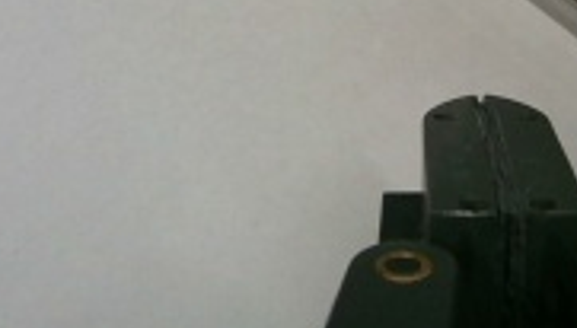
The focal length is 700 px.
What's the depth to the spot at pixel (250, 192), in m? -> 0.147 m.
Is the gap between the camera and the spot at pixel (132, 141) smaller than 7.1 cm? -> No.
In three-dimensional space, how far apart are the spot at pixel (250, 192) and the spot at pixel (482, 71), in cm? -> 5.7 cm.
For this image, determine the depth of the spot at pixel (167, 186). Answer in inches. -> 6.0 in.
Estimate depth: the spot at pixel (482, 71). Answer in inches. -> 5.9 in.
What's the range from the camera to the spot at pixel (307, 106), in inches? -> 6.1 in.
